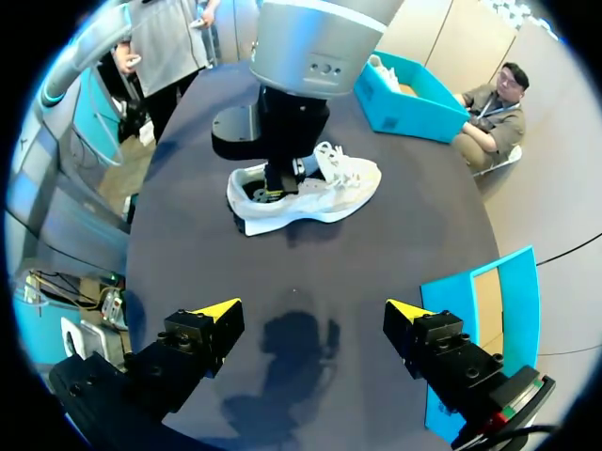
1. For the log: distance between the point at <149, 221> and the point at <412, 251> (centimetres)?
59.0
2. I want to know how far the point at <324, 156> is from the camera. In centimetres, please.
30.6
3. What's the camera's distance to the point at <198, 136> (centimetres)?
43.5
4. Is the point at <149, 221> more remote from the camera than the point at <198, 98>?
No
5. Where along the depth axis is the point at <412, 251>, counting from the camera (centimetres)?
37.0
